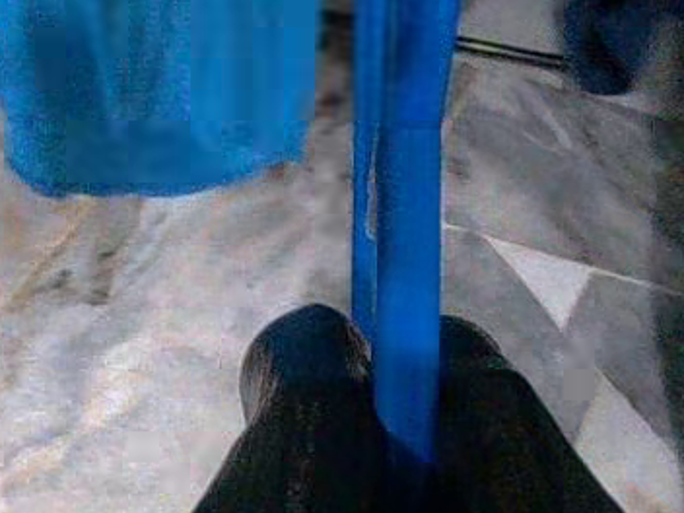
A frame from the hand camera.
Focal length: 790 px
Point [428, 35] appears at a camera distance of 6.8 cm.
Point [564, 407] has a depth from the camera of 86.1 cm.
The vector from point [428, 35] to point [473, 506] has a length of 3.9 cm.
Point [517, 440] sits 6.5 cm from the camera.
